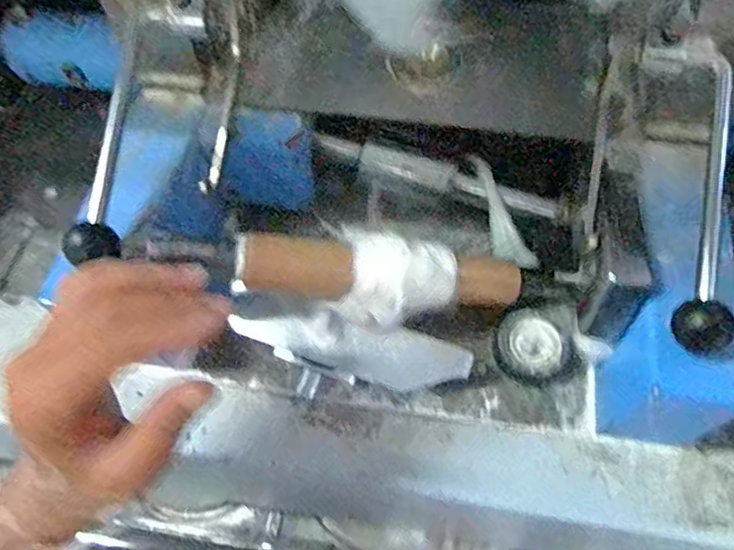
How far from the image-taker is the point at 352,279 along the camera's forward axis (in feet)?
1.16

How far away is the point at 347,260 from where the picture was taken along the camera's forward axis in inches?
13.76

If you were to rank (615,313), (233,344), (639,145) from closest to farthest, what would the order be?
(615,313)
(639,145)
(233,344)

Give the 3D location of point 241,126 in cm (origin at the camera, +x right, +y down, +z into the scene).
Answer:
(-8.3, -9.9, 38.6)

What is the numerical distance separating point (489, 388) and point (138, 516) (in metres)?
0.24

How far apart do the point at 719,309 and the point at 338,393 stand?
0.767 feet

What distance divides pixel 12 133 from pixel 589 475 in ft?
1.74

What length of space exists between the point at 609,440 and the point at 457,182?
0.682 ft

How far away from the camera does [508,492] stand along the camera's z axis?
362 mm

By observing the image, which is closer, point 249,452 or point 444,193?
point 249,452

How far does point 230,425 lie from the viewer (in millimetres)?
388

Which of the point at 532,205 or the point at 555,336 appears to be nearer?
the point at 555,336

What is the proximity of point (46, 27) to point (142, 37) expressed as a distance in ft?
0.66

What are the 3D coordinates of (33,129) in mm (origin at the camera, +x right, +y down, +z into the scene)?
(-294, -129, 517)

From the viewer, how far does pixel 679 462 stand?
0.36m

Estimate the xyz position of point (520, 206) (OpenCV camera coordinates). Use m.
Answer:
(0.115, -0.051, 0.429)

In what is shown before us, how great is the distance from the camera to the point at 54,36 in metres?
0.49

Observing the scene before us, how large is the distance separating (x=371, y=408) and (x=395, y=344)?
0.05m

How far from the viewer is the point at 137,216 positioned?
35.3 cm

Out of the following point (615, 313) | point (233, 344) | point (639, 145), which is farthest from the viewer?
point (233, 344)

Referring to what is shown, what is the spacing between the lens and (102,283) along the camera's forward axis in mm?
258

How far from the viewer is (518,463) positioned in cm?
36.9
